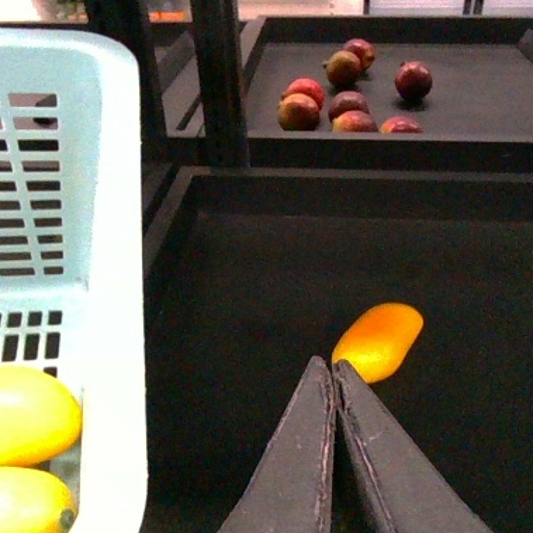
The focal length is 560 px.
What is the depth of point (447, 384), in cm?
57.3
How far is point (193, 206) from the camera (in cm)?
82.3
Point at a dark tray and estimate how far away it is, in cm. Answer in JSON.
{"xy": [508, 332], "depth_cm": 64.1}
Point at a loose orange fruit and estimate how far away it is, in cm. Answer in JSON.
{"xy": [380, 341], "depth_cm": 60.8}
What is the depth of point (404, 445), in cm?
7.7
